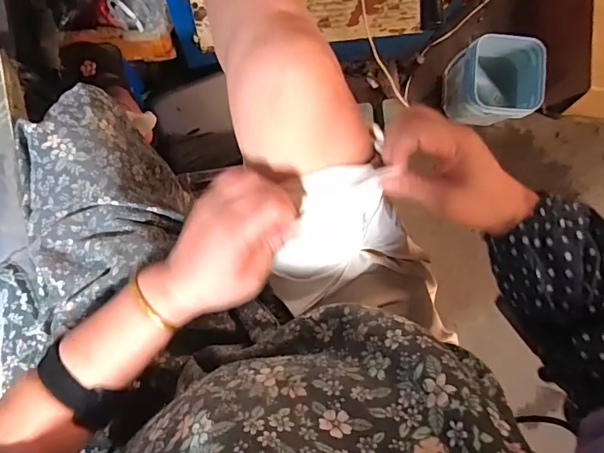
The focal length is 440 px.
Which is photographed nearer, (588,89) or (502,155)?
(588,89)

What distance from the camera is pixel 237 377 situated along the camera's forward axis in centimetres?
32.9

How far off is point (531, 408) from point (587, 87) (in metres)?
0.882

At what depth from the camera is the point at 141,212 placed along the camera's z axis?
0.489 meters

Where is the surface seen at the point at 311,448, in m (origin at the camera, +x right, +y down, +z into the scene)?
(0.005, 0.125, 0.248)

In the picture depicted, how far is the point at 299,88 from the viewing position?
0.355 meters

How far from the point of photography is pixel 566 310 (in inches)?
14.60

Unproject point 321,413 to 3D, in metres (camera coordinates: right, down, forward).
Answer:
(0.012, 0.120, 0.284)

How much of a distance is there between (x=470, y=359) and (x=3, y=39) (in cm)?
69.2

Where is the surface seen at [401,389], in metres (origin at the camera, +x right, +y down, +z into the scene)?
(0.065, 0.106, 0.289)

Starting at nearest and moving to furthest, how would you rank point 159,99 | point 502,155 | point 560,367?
point 560,367 < point 159,99 < point 502,155

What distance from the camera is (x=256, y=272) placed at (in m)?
0.353

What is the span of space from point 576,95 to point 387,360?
4.144 feet

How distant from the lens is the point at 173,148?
1.138 m

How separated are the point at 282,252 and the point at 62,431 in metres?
0.236

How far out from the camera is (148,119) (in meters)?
0.773

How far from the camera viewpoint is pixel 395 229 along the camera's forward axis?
17.38 inches

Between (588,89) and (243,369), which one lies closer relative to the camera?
(243,369)

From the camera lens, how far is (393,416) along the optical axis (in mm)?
272

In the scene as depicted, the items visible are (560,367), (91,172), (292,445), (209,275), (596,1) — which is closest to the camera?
(292,445)

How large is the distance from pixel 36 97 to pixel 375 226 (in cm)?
56.6

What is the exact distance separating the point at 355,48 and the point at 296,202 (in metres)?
1.009
